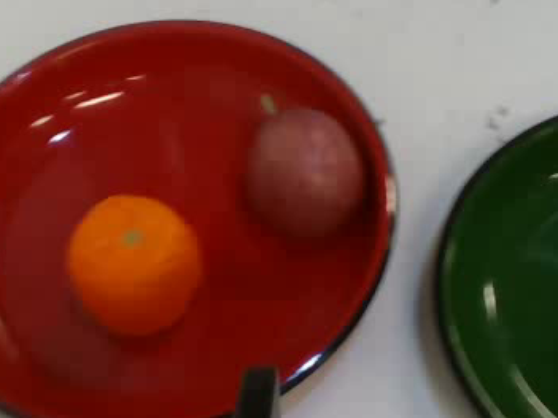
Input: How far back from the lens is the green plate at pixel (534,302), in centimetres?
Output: Roughly 46.4 cm.
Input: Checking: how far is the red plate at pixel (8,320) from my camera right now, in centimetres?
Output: Roughly 47.2 cm.
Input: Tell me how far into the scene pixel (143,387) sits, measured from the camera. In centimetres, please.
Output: Roughly 44.9 cm.
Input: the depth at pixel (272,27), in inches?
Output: Roughly 22.8 in.
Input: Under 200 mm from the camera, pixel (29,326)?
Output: No.
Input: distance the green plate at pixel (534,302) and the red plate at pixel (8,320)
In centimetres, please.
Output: Roughly 25.5 cm.
